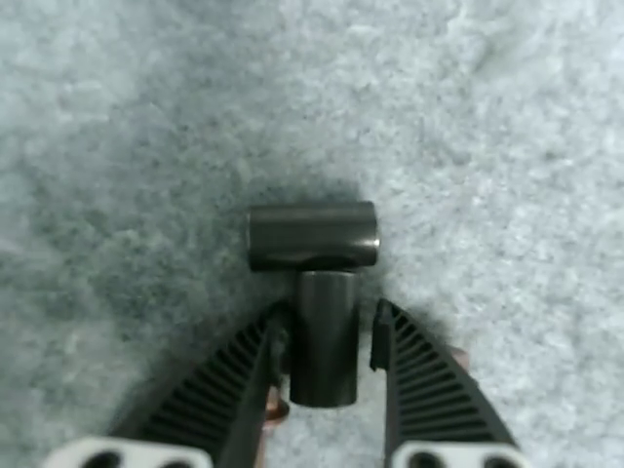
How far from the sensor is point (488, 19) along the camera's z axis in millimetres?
136

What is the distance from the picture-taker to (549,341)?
0.130 meters

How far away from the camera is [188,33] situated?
0.418 ft

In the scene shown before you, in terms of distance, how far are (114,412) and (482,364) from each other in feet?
0.337

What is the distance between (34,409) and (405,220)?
0.113 meters

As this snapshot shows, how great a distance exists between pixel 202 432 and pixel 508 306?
0.304 feet

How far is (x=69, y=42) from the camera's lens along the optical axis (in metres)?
0.124

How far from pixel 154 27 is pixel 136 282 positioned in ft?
0.238

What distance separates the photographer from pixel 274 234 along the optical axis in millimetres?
111

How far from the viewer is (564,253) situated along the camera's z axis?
0.133 metres

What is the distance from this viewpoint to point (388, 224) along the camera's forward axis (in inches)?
5.06

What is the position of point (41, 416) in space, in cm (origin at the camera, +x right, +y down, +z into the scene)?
(-7.5, 4.8, 11.6)

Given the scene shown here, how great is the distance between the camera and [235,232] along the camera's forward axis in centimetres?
12.4

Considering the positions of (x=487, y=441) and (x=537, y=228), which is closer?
(x=487, y=441)

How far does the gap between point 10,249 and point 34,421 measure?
0.046 m

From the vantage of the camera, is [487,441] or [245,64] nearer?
[487,441]

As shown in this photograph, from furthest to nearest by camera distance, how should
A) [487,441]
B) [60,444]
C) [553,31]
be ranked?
1. [553,31]
2. [60,444]
3. [487,441]

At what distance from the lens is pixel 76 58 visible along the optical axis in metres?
0.124

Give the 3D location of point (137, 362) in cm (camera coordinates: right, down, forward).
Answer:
(-5.0, 3.5, 12.0)

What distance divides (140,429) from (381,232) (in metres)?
0.078

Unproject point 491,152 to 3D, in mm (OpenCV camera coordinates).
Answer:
(51, -25, 133)

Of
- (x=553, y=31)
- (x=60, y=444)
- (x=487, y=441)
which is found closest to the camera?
(x=487, y=441)
